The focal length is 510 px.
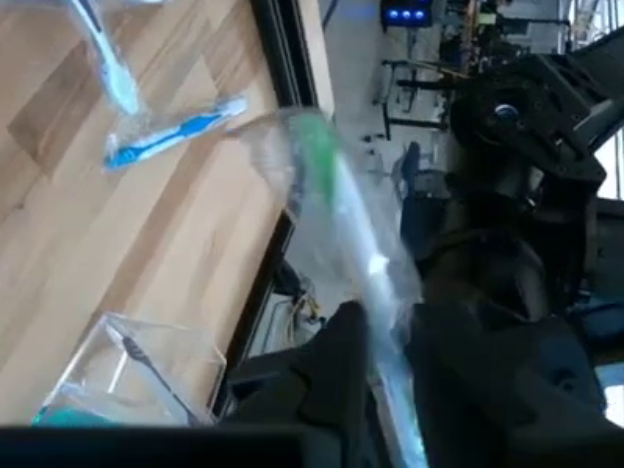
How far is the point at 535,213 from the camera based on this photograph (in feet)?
0.786

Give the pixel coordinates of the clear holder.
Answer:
(136, 368)

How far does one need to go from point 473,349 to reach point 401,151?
5633 mm

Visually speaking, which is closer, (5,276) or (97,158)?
(5,276)

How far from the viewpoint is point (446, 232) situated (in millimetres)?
235

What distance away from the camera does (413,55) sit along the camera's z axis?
17.207 ft

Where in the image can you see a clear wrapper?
(347, 235)

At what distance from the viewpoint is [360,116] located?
4650 mm

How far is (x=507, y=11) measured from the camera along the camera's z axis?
4.762 metres

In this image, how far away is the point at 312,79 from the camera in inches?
25.56

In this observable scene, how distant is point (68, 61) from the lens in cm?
30.2

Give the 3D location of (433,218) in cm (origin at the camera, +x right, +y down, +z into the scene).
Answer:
(6.5, -0.8, 26.5)

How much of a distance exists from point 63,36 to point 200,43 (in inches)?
5.93

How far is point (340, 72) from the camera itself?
3873 mm

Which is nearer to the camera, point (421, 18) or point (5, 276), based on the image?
point (5, 276)

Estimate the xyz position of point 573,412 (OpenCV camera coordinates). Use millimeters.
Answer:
(32, 22, 60)

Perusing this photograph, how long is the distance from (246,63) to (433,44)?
5.166 m

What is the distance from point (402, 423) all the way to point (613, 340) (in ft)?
0.273

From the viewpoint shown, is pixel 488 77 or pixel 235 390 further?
pixel 488 77
